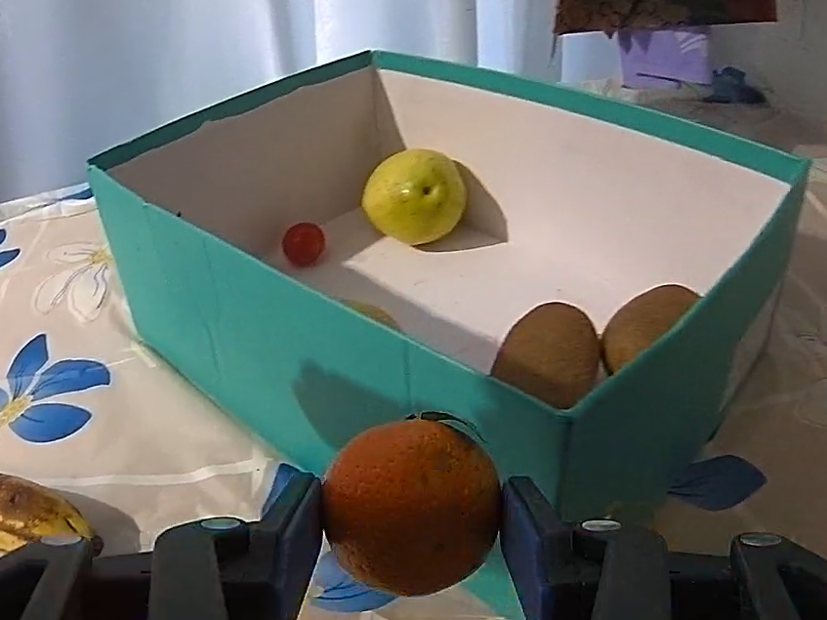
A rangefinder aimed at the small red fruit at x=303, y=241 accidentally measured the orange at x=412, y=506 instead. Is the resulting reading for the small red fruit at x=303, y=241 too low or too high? too low
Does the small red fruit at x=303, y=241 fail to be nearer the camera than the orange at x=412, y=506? yes
